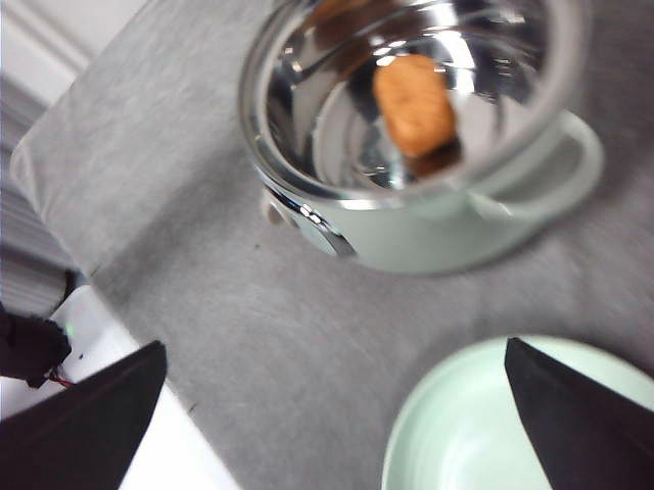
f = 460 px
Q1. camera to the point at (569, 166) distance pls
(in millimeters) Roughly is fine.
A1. It's 266 mm away.

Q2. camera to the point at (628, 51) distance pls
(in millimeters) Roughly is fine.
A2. It's 390 mm away.

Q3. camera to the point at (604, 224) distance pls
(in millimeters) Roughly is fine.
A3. It's 345 mm away.

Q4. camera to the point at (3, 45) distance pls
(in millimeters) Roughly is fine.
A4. It's 1181 mm away.

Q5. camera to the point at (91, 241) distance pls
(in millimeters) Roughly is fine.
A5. It's 557 mm away.

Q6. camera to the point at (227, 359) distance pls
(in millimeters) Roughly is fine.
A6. It's 423 mm away.

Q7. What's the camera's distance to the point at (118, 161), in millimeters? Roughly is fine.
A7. 598 mm from the camera.

